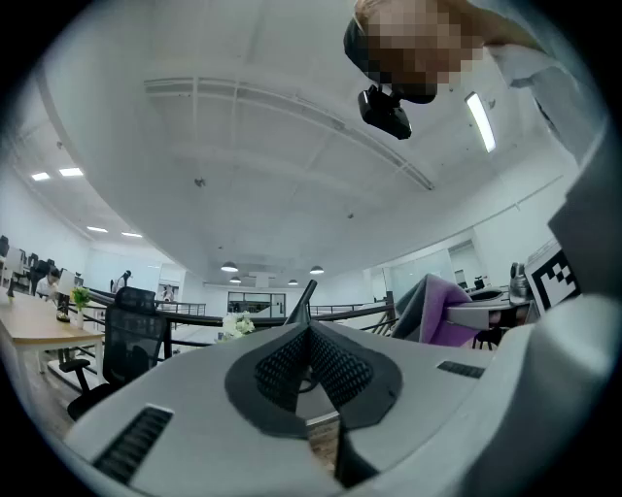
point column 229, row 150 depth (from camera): 84.9 inches.
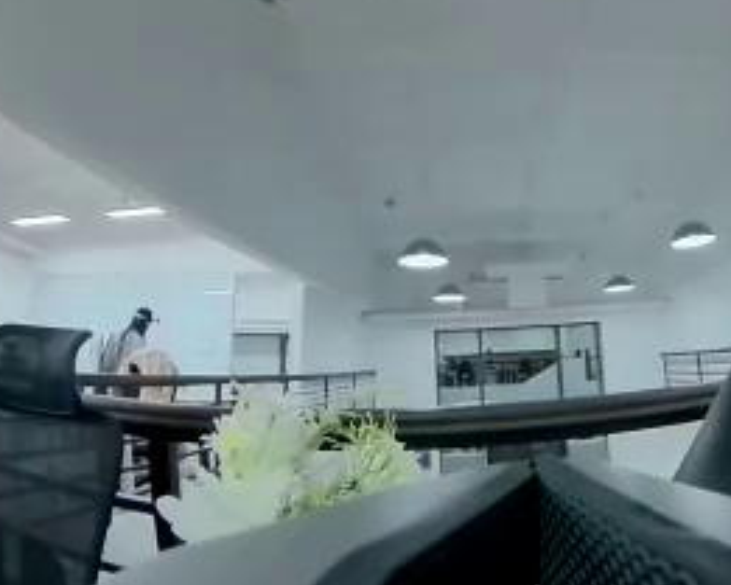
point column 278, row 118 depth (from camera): 158.2 inches.
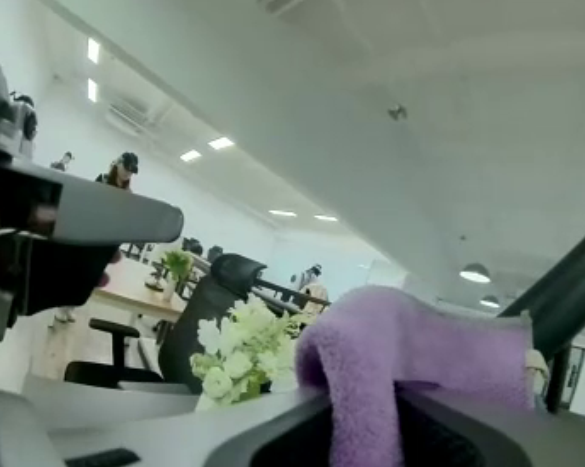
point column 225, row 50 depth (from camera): 88.9 inches.
